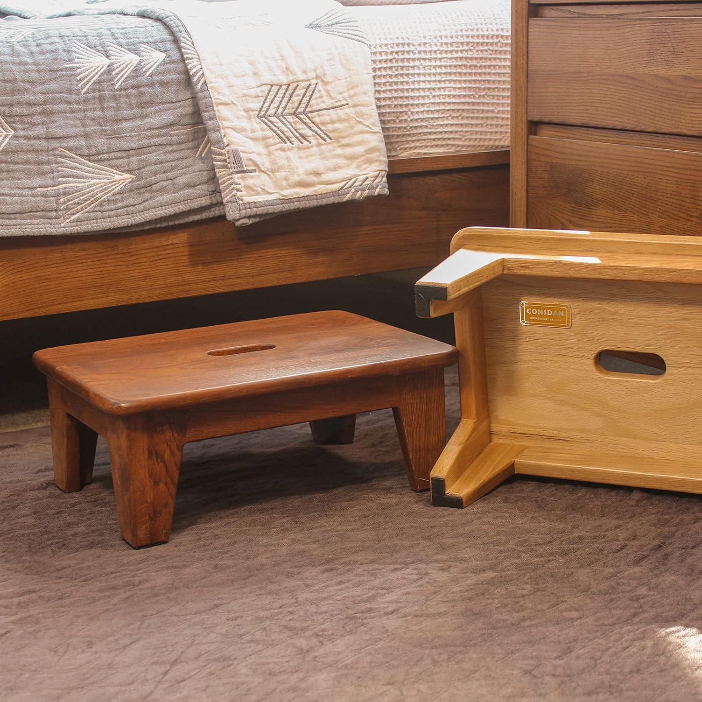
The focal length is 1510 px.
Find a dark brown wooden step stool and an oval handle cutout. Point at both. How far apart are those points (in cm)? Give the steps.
Dark brown wooden step stool: at (234, 399), depth: about 173.2 cm
Oval handle cutout: at (630, 363), depth: about 234.5 cm
Offset across the image: about 56.9 cm
Depth offset = 234.5 - 173.2 = 61.3 cm
Straight-line distance = sqrt(offset across the image^2 + depth offset^2) = sqrt(56.9^2 + 61.3^2) = 83.6 cm
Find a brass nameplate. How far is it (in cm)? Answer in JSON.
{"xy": [544, 314], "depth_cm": 181.5}
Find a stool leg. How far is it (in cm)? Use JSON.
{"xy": [145, 476], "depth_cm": 168.4}
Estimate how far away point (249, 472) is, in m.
1.932
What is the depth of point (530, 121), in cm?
214.7
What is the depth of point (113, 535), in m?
1.746
